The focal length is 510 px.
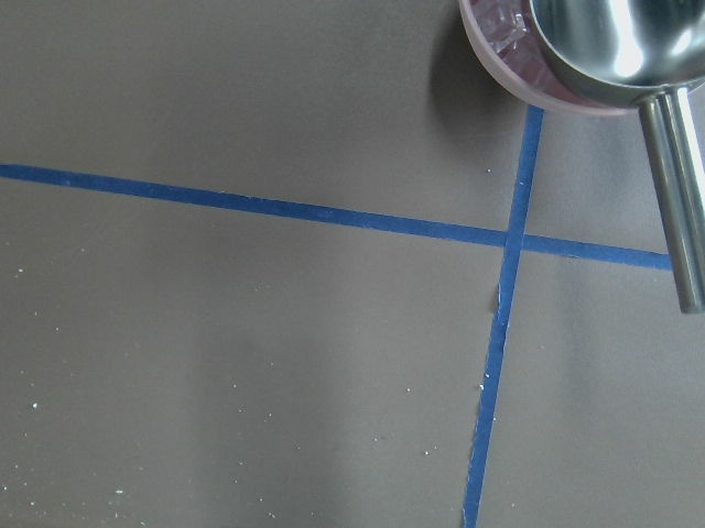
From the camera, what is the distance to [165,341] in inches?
13.12

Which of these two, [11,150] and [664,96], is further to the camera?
[11,150]

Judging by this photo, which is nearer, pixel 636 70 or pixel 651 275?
pixel 636 70

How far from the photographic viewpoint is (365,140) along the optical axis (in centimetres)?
32.1

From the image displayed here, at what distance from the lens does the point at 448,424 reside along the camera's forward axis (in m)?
0.328

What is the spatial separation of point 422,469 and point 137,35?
334 millimetres

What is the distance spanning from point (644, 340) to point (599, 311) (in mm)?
34

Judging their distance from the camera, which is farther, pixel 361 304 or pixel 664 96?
pixel 361 304

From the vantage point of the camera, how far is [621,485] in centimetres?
32.7

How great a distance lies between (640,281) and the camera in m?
0.320

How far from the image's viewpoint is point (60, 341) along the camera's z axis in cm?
33.6

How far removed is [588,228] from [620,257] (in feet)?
0.090

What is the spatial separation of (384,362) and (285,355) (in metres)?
0.064

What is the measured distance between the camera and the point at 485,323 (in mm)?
324

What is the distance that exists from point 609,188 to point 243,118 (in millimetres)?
234

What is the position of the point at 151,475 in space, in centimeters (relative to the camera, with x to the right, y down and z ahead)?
(-13.4, 14.2, 33.8)

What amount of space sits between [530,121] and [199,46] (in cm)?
21.3

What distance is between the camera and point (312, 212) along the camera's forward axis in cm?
32.4

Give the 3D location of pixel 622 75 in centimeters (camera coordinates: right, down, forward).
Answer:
(12.2, -8.5, 23.1)

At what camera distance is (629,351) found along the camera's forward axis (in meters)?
0.322

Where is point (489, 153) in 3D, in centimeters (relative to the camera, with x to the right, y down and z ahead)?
(8.5, -6.8, 31.9)
